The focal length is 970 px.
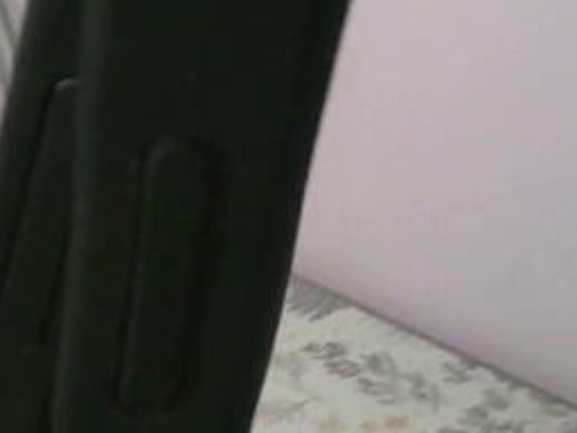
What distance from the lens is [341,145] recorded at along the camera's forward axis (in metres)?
0.630

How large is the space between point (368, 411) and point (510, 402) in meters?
0.086

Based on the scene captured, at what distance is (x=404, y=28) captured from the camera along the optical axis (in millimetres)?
538

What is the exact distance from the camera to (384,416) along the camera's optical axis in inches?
24.53

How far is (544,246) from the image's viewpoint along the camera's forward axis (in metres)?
0.561

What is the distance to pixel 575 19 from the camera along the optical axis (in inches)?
18.28

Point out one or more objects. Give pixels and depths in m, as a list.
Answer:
- case (197,156): 0.049 m

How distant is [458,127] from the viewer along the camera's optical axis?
553 mm

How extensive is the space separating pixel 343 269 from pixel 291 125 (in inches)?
26.07

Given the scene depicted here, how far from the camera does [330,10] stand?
46mm

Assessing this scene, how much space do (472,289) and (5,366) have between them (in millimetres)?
581

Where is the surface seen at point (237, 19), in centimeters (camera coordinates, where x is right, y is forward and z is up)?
(-0.3, 4.6, 0.9)

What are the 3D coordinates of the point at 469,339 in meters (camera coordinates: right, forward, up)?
(0.115, 0.654, -0.080)

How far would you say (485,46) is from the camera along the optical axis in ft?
1.665
